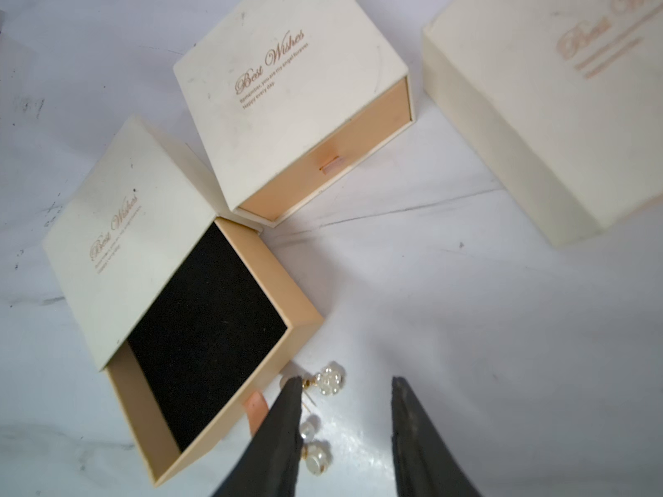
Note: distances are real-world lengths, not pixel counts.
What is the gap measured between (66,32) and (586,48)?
0.406 m

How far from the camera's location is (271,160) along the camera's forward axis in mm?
120

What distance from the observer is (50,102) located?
0.858 feet

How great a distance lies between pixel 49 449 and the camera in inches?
7.71

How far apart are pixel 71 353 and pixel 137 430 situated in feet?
0.384

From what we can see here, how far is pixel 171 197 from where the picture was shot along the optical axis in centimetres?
13.8

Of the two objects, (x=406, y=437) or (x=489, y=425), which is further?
(x=489, y=425)

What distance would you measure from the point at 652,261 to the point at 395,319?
0.098 m

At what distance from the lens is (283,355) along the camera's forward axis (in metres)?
0.127

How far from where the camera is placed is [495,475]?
10.7 centimetres

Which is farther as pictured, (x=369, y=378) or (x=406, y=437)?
(x=369, y=378)

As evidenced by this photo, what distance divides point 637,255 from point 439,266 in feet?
0.233

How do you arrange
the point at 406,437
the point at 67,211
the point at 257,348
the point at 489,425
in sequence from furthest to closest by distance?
the point at 67,211 → the point at 257,348 → the point at 489,425 → the point at 406,437

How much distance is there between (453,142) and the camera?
0.129m

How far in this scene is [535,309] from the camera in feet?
0.357

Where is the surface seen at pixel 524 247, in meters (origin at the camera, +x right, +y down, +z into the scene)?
(0.081, -0.001, 0.113)

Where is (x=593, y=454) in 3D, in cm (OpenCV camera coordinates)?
(9.4, 6.9, 9.7)
